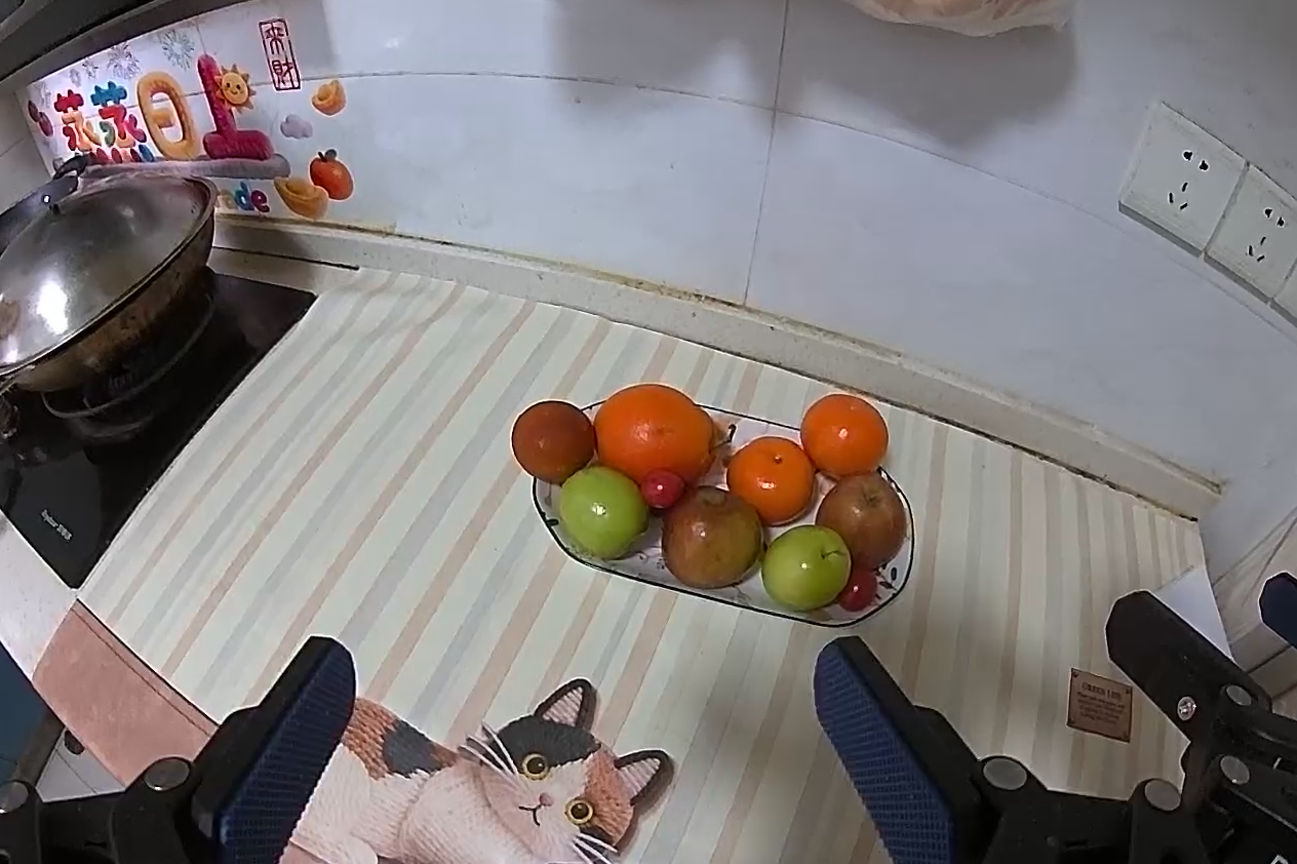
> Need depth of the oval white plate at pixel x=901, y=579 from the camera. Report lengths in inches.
About 14.9 inches.
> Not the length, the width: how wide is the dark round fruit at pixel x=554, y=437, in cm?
About 5.4 centimetres.
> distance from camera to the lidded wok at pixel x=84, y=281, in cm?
About 40.9 centimetres.
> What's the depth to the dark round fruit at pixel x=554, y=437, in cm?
About 40.4 centimetres.
